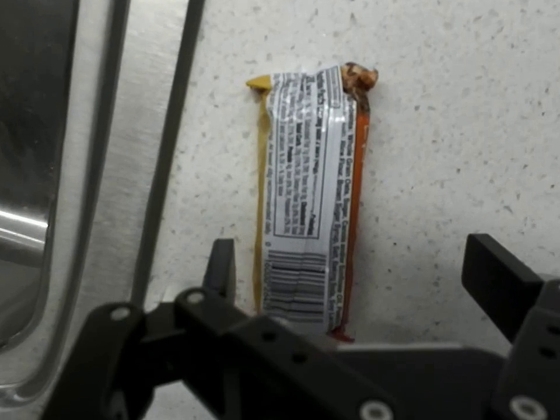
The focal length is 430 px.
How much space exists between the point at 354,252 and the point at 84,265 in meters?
0.12

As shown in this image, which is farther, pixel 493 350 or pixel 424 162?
pixel 493 350

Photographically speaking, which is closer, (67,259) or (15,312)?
(67,259)

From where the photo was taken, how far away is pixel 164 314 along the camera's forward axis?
0.12 m

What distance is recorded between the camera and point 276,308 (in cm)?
18.3

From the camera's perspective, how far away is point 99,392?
0.08 metres

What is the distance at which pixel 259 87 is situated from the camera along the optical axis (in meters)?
0.17

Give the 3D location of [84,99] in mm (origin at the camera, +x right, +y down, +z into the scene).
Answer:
(-83, -47, 180)

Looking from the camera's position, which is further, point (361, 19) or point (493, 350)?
point (493, 350)

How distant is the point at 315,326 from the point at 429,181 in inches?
3.12

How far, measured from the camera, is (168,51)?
174 millimetres

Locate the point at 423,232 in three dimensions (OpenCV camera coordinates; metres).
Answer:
(0.064, 0.010, 0.192)

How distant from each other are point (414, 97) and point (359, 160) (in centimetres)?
3.7

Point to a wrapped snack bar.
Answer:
(304, 192)

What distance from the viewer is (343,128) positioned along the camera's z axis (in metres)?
0.16

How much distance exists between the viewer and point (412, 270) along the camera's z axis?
0.20 m

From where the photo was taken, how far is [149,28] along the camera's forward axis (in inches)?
6.77

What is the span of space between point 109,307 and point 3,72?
0.846ft
